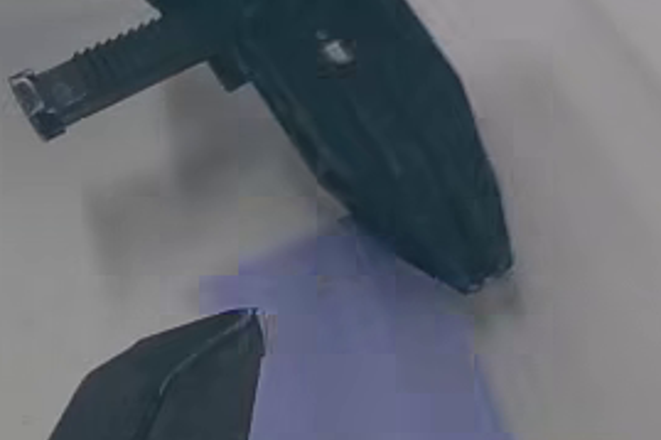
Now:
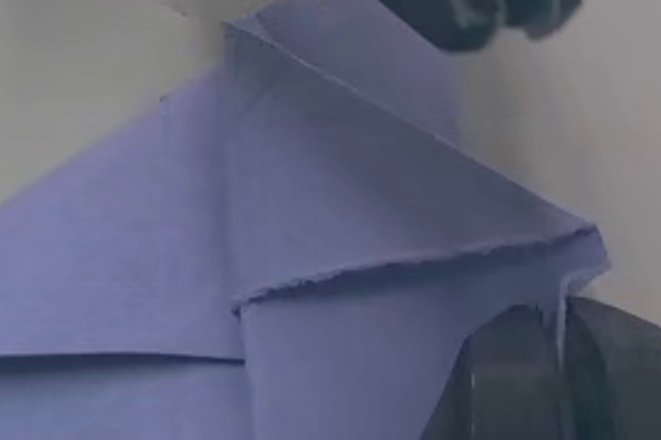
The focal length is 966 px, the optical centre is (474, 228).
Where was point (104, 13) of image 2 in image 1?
[253, 209]
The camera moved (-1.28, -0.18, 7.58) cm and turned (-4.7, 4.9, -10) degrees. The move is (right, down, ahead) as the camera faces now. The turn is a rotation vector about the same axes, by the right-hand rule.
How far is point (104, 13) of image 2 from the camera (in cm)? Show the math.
Match in image 1: (253, 209)
Lens distortion: small
Corrected for the turn = (253, 209) rotated by (4.7, -4.9, 10) degrees = (177, 82)
Disparity in x = 177 - 104 = 73 px
Pixels from centre = 177 - 474 = -297 px
Depth = (focal length * move right - pixels from centre * move ahead) / disparity = (966 * (-1.28) - (-297) * 7.58) / 73 = (-1236.48 - (-2251.26)) / 73 = 1014.78 / 73 = 13.9 cm
